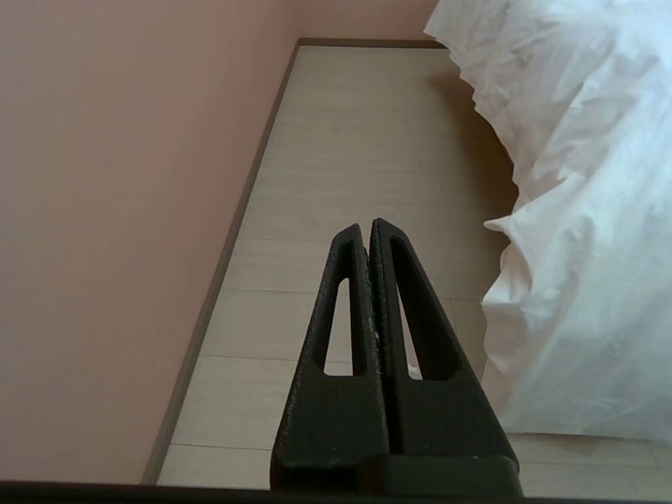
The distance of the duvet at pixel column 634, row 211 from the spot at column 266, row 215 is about 0.960 m.
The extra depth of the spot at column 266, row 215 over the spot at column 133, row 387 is 0.661 m.
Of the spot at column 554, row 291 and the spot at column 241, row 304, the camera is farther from the spot at column 241, row 304.
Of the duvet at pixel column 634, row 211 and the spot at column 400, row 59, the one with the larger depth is the spot at column 400, row 59.
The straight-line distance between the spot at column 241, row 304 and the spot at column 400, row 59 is 1.812 m.
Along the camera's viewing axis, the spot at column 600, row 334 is 0.582 m out.
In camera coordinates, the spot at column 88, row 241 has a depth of 0.532 m.
